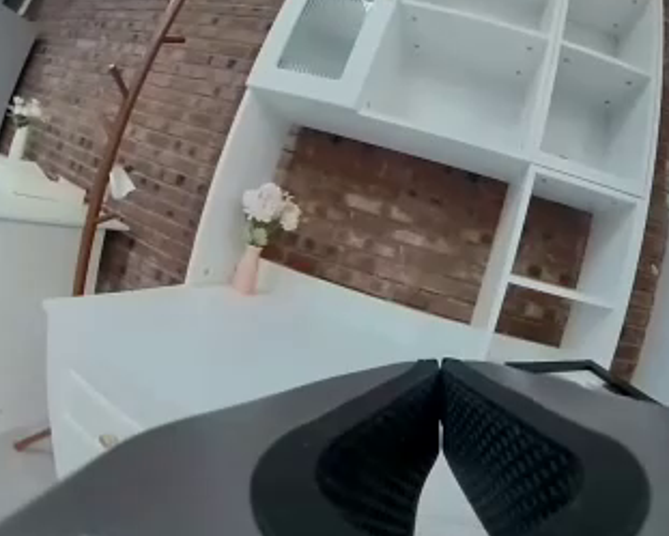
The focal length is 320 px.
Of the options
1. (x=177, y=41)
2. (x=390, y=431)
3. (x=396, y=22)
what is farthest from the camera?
(x=177, y=41)

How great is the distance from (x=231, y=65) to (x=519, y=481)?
1.409m

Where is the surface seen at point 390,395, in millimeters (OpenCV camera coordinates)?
(14, 36, 92)

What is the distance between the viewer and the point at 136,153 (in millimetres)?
1283

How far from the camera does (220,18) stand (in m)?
1.140

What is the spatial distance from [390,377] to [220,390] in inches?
17.80

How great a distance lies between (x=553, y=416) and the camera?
2.57 inches

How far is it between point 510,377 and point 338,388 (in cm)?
5.3

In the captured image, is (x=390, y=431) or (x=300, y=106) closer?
(x=390, y=431)

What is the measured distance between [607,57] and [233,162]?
0.979m

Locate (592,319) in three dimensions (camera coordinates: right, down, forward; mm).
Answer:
(600, 156, 630)

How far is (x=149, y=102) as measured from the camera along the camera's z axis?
49.56 inches

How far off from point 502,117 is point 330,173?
0.568m

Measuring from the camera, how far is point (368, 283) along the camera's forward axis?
3.333 ft

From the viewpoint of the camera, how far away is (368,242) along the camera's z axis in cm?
100.6

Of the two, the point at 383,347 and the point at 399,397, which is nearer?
the point at 399,397

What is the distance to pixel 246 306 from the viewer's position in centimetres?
84.1

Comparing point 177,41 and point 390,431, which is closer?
point 390,431

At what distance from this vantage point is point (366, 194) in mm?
996

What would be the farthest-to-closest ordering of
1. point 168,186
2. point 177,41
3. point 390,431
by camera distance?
point 168,186 → point 177,41 → point 390,431

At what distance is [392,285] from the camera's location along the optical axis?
3.261ft

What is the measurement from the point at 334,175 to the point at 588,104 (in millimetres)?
833

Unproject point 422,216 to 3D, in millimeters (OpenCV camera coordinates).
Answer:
(262, -152, 949)
